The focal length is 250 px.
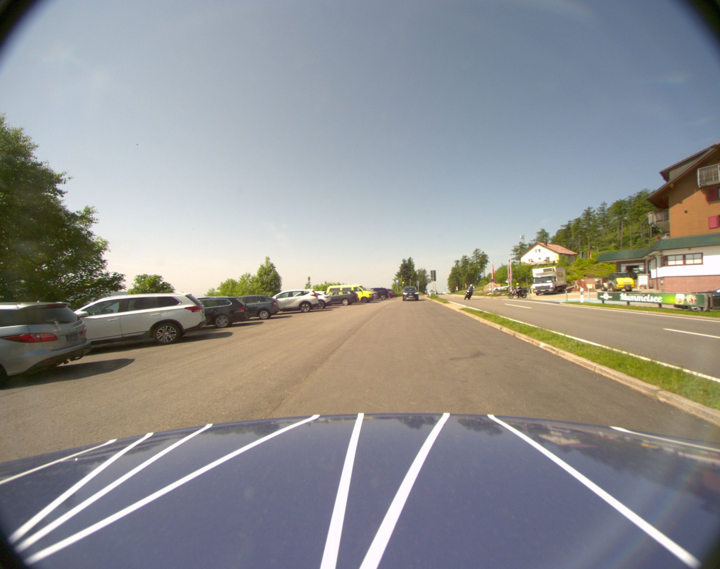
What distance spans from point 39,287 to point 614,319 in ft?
75.5

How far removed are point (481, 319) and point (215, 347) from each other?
9.95 meters

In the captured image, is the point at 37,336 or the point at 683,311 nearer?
the point at 37,336

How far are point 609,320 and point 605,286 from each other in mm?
30672

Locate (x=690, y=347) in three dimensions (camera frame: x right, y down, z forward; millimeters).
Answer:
(7812, 1415, 5997)

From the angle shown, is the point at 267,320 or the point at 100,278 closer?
the point at 267,320

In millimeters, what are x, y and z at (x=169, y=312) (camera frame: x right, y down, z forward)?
(-6206, 821, 8164)

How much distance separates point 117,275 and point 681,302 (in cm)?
3002

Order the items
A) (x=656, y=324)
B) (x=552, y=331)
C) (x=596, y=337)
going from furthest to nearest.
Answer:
(x=656, y=324), (x=552, y=331), (x=596, y=337)

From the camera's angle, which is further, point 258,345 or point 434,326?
point 434,326

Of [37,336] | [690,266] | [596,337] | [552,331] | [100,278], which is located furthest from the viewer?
[690,266]

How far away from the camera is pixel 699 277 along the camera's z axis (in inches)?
1045

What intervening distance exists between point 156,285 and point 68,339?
772 inches

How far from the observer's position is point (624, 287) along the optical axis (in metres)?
29.8

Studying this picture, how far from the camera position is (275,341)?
8.38 metres

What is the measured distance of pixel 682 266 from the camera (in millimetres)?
27463

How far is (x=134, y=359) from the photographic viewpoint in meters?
6.88

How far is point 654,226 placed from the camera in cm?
3293

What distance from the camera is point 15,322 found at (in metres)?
4.76

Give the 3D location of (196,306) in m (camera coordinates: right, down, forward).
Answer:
(-5.77, 0.66, 8.85)

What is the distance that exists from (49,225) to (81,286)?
5347mm

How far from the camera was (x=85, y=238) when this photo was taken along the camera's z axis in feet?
38.2

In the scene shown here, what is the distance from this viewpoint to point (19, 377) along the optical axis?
4604mm
